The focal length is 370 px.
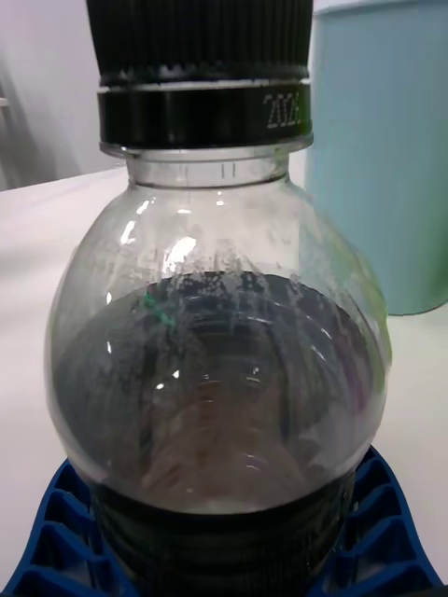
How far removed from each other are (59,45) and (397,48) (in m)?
1.117

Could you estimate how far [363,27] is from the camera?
0.737ft

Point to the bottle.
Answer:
(220, 326)

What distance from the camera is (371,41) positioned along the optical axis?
0.739 feet

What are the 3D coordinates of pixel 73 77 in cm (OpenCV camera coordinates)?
(-41.5, -63.2, 102.4)

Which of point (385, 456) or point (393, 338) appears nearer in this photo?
point (385, 456)

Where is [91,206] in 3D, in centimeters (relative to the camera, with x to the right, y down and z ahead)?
(-21.4, -15.7, 60.6)

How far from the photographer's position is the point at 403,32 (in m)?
0.214

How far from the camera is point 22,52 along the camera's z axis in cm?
124.5

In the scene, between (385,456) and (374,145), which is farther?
(374,145)

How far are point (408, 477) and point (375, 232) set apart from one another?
0.565ft

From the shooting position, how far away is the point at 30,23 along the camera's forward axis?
110.0 centimetres

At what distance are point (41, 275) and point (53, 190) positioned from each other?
0.362m

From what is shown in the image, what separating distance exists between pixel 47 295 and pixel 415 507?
1.153 ft

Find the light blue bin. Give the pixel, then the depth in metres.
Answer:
(392, 150), 0.249 metres

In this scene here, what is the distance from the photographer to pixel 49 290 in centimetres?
37.9

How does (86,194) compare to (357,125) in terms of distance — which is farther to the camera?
(86,194)

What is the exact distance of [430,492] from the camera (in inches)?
7.45

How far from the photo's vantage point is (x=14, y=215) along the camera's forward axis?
584 millimetres
